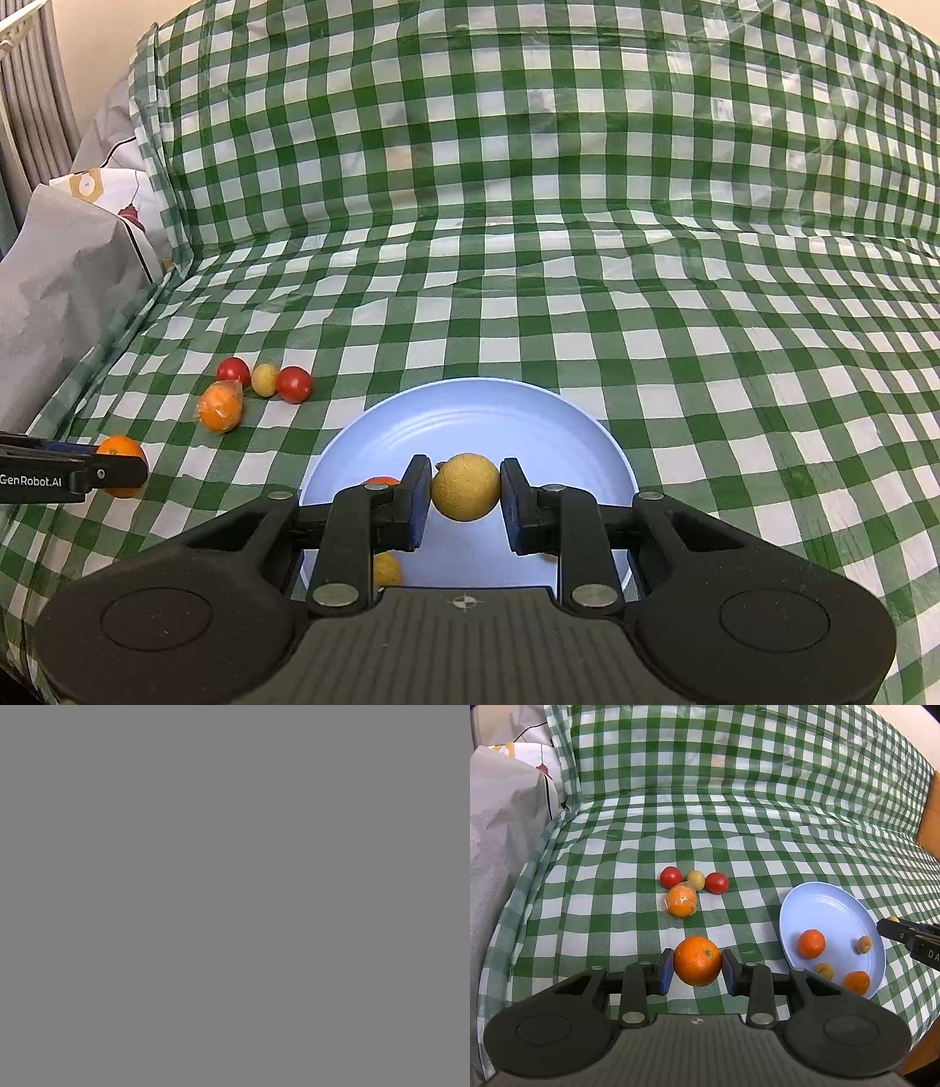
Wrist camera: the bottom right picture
Q1. Quick one: depth of the checked cloth near (734, 823)? Give it in cm.
A1. 42.9

Q2. Distance from the checked cloth near (734, 823) to the plate near (822, 905)? Give it in cm.
A2. 24.0

Q3. I need the actual distance from the large orange near (697, 961) to point (658, 936), not the on-screen one. Give it in cm.
A3. 13.5

